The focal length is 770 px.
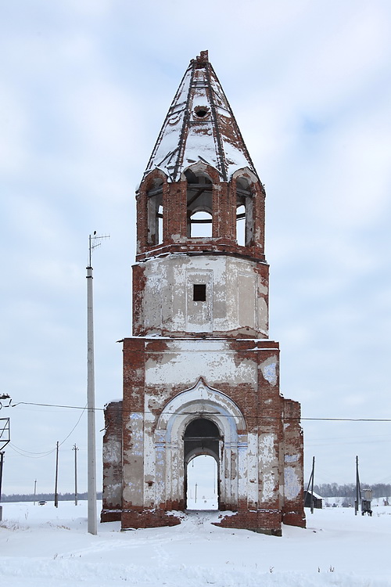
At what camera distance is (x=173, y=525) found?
21.9m

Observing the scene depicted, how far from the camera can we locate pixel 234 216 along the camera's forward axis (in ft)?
80.6

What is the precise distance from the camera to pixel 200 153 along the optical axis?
2498 centimetres

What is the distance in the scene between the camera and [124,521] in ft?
72.0

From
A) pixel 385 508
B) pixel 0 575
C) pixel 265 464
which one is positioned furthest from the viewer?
pixel 385 508

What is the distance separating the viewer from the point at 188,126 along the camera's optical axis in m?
25.9

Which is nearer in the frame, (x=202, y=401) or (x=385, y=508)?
(x=202, y=401)

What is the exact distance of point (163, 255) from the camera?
2427 centimetres

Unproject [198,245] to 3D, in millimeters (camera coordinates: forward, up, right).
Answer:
(24188, 1502, 86)

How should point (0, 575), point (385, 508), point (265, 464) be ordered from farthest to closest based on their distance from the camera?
1. point (385, 508)
2. point (265, 464)
3. point (0, 575)

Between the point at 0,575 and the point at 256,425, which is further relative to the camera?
the point at 256,425

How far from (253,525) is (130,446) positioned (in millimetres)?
4181

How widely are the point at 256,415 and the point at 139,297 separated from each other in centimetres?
534

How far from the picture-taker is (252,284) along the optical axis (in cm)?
2453

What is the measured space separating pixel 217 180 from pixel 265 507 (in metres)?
10.0

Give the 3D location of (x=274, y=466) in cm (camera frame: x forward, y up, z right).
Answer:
(2241, -501, 230)

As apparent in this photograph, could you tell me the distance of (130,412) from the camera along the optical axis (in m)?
22.8

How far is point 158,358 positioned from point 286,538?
631 centimetres

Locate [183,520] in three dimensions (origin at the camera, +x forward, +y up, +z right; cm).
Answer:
(2198, -645, -34)

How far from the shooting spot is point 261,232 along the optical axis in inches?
998

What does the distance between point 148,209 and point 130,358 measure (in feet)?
17.3

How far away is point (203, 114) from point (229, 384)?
936 cm
